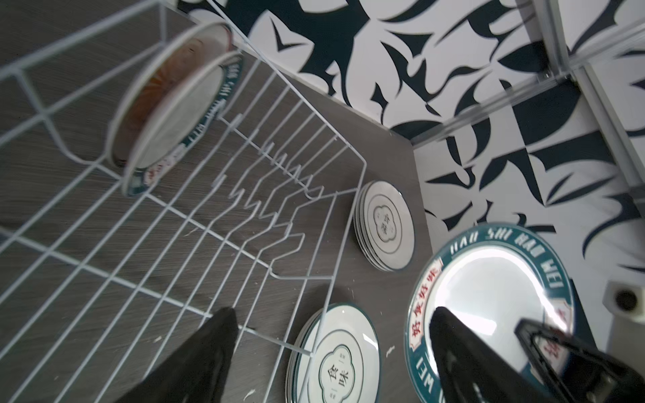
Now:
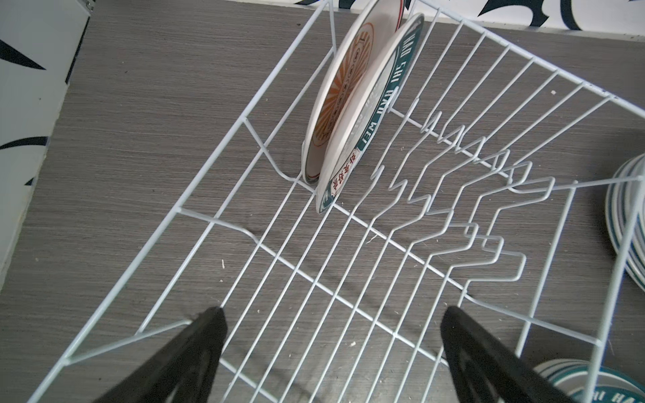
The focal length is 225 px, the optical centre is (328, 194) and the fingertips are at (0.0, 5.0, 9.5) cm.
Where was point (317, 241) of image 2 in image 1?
[118, 236]
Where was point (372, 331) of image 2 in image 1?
[179, 320]
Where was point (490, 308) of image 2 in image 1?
[286, 278]
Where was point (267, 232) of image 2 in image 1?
[31, 224]
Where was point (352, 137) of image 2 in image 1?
[172, 128]
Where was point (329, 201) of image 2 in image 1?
[140, 189]
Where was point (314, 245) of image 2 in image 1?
[114, 240]
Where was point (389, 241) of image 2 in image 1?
[208, 232]
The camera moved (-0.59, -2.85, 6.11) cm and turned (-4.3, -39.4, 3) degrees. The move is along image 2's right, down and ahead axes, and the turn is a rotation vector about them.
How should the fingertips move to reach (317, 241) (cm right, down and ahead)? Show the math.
Match in image 1: (118, 236)
Lens distortion: small
Corrected for the turn = (118, 236) rotated by (4.3, 39.4, -3) degrees = (316, 214)
Parallax in y = 214 - 241 = -27 px
Pixels from centre = 214 - 194 = 20 px
Depth = (focal length * move down - pixels from centre * move ahead) / parallax = (225 * (-2.85) - 20 * 6.11) / (-27) = (-641.25 - 122.2) / (-27) = -763.45 / (-27) = 28.3 cm
Right of the camera ~ -1.4 cm
Down from the camera ~ 5.6 cm
From the fingertips = (right, down, depth) - fingertips = (-1.4, 5.6, 28.3) - (0.0, 5.0, 9.5) = (-1.4, 0.6, 18.8) cm
Would the fingertips close on that exact spot? no
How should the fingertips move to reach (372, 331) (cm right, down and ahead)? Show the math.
Match in image 1: (179, 320)
Lens distortion: small
Corrected for the turn = (179, 320) rotated by (4.3, 39.4, -3) degrees = (358, 284)
Parallax in y = 284 - 331 = -47 px
Pixels from centre = 284 - 194 = 90 px
Depth = (focal length * move down - pixels from centre * move ahead) / parallax = (225 * (-2.85) - 90 * 6.11) / (-47) = (-641.25 - 549.9) / (-47) = -1191.15 / (-47) = 25.3 cm
Right of the camera ~ 4.9 cm
Down from the camera ~ 14.4 cm
From the fingertips = (right, down, depth) - fingertips = (4.9, 14.4, 25.3) - (0.0, 5.0, 9.5) = (4.9, 9.4, 15.8) cm
Would the fingertips close on that exact spot? no
